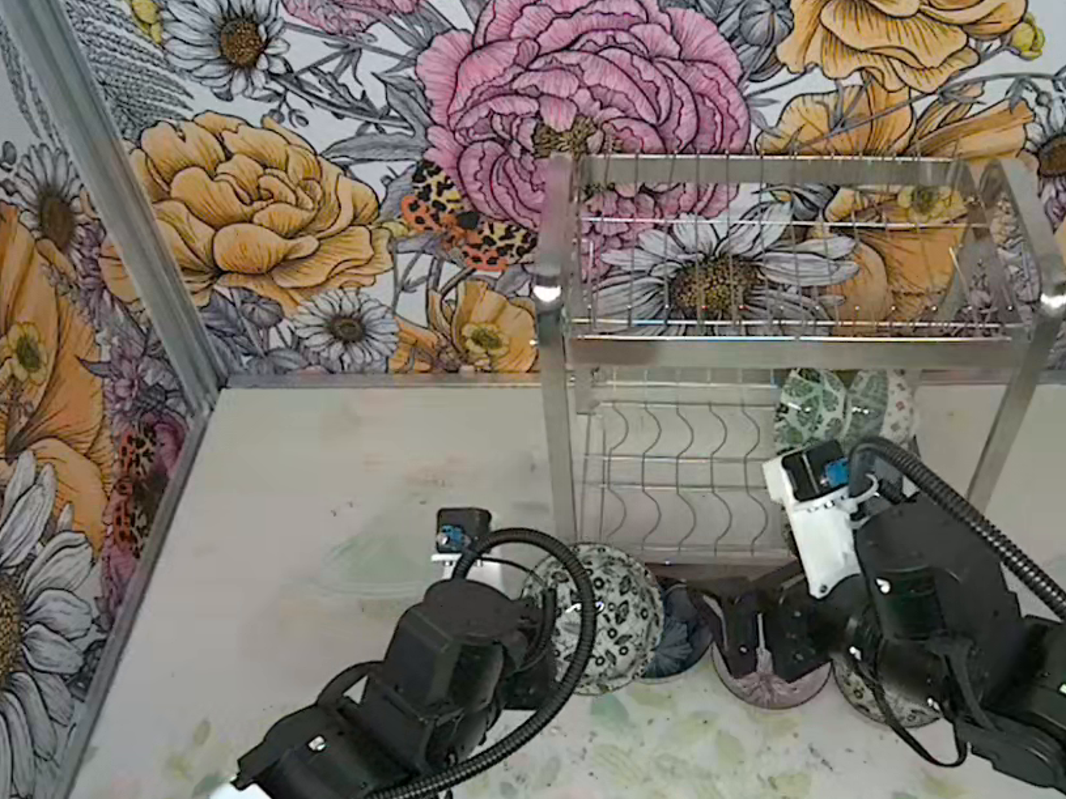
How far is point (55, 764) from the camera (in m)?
0.946
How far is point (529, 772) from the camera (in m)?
0.912
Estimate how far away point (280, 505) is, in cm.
109.4
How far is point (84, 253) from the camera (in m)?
0.996
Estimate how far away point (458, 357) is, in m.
1.248
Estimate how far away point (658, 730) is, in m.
0.940
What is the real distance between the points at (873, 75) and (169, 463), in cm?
90.0
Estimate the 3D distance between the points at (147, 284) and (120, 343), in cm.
7.7
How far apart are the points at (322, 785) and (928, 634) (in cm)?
33.2
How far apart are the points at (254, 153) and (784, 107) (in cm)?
54.3
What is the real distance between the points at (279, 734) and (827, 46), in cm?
78.2
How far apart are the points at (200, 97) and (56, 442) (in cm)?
36.3
